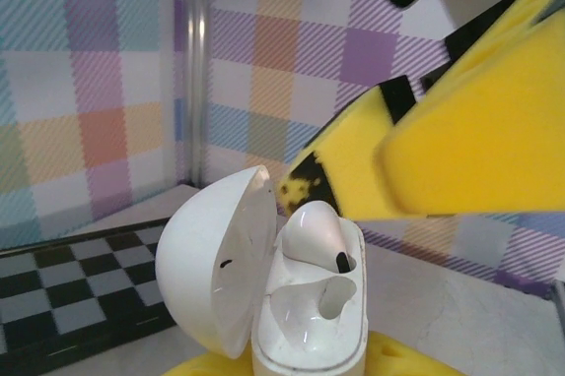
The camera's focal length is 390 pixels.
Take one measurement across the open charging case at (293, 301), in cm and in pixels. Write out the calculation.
Actual size ≈ 4.3 cm
Opposite edges: (191, 199), (363, 371)
Size in the image = sqrt((363 - 191)^2 + (371 - 199)^2) = 243 px
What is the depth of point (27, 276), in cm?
42.2
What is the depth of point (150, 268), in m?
0.466
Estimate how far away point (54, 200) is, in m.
0.580
